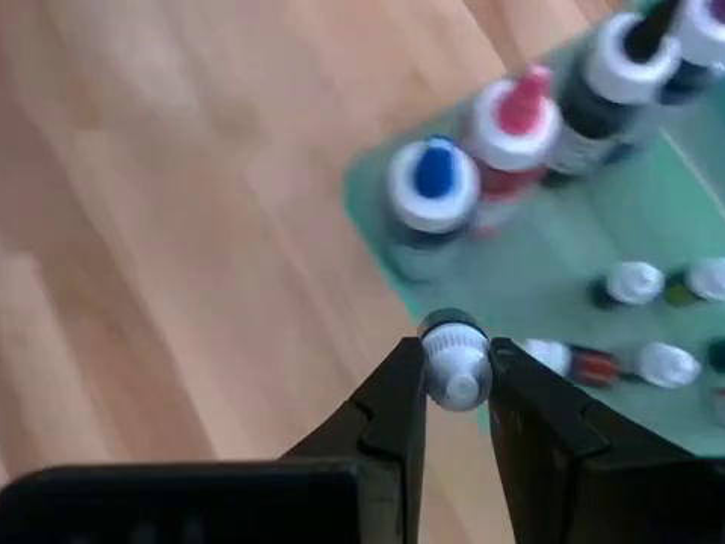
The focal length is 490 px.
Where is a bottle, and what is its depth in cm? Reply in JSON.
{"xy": [627, 61], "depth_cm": 16.7}
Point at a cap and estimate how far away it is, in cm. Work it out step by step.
Location: (668, 367)
Edge pixels: (661, 385), (674, 347)
Span in the image = √((674 - 661)² + (385 - 347)²) = 40 px
Actual span ≈ 1.7 cm
Depth = focal length × actual span / span in the image = 490 × 1.7 / 40 = 20.8 cm
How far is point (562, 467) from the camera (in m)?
0.063
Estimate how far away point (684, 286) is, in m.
0.235
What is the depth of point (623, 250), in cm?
25.4
